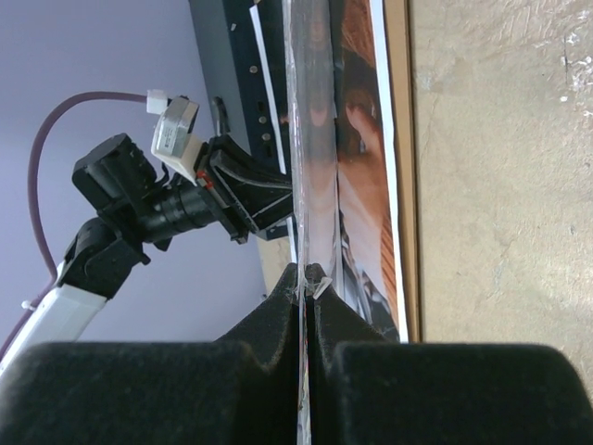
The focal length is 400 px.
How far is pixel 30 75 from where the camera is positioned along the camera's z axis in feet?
2.458

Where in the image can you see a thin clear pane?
(309,139)

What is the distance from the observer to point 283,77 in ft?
1.634

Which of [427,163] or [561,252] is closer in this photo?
[561,252]

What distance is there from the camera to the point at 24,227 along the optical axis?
0.777 metres

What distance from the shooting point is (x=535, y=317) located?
0.710ft

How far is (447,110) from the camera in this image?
0.246 metres

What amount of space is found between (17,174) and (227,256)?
428 millimetres

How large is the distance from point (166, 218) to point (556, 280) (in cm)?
36.3

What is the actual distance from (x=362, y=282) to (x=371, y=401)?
0.381 m

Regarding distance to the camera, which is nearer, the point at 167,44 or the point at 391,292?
the point at 391,292

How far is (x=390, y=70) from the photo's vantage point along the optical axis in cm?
28.5

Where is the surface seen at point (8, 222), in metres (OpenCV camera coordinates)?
(-0.542, -0.001, 0.768)

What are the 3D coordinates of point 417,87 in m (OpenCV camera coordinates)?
(0.081, -0.090, 0.268)

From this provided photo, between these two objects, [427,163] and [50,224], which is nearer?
[427,163]

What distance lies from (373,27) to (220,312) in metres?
0.758

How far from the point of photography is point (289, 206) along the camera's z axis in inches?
17.21

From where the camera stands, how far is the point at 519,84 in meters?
0.195
